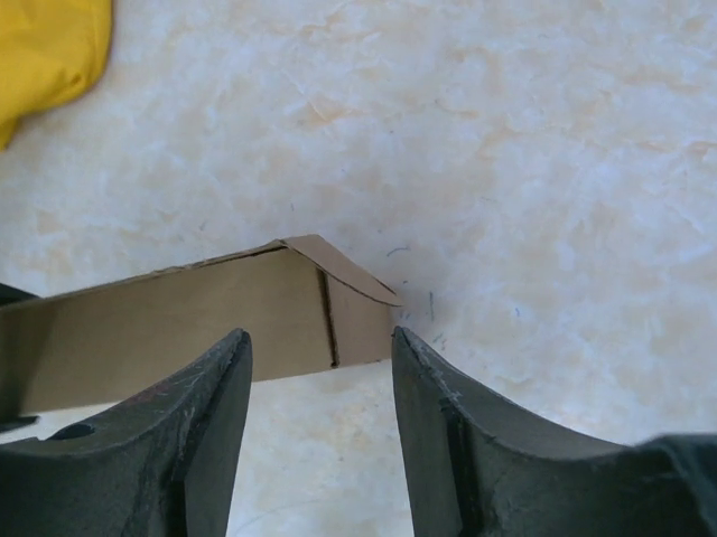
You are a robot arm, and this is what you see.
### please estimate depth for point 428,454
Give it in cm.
In this image, the depth of point 428,454 is roughly 10.0 centimetres.

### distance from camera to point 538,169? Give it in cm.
From where the picture was taken, point 538,169 is about 40.0 centimetres away.

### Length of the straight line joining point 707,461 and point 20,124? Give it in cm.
The distance of point 707,461 from point 20,124 is about 66.7 centimetres.

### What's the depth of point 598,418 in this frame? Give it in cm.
The camera's distance to point 598,418 comes out to 35.9 centimetres.

